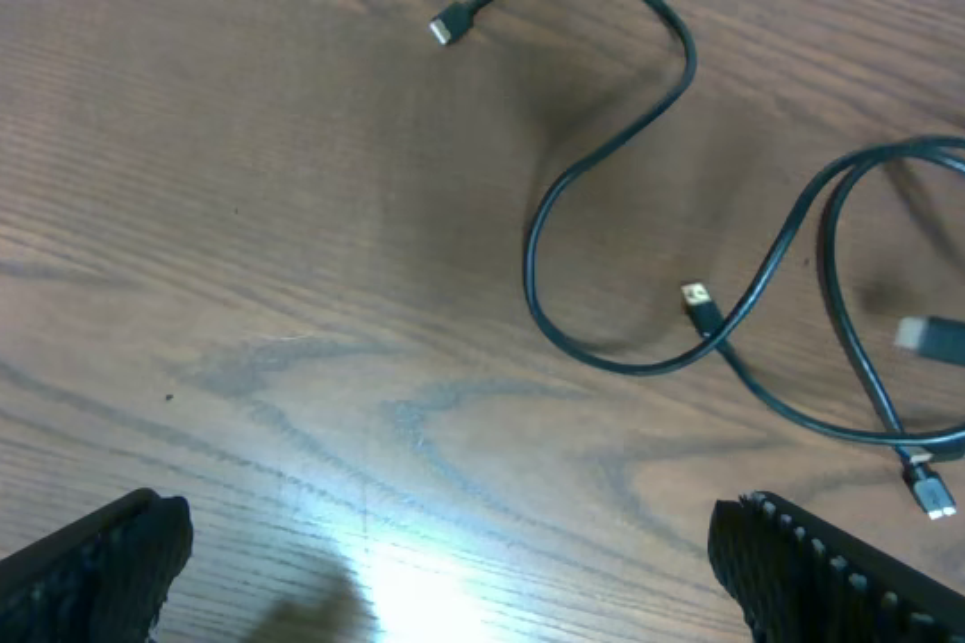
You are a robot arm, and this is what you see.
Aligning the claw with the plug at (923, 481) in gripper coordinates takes 25.7cm to the right and 14.5cm down.
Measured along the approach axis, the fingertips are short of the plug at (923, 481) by 17.4cm.
